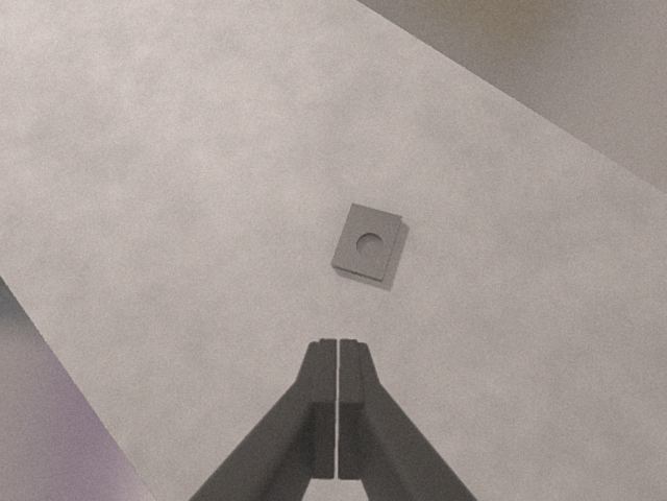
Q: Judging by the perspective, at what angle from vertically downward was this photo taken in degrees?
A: 18
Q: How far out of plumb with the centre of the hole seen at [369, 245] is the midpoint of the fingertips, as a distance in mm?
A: 106
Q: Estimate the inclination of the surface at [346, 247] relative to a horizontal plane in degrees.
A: 0
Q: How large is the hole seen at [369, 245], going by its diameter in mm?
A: 25
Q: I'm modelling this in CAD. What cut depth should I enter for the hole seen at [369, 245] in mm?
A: 8
